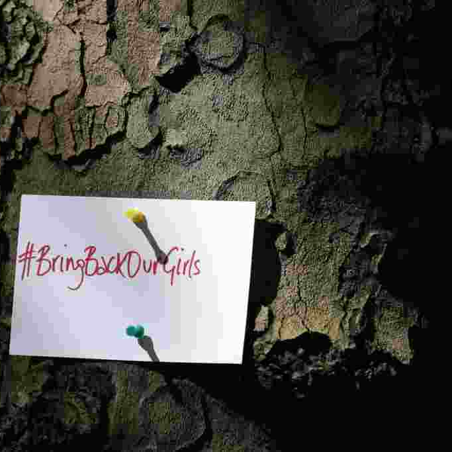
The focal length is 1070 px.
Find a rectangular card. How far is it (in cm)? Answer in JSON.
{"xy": [133, 278], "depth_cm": 68.2}
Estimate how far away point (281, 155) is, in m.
0.660
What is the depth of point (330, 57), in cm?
65.9
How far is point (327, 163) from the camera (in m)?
0.658
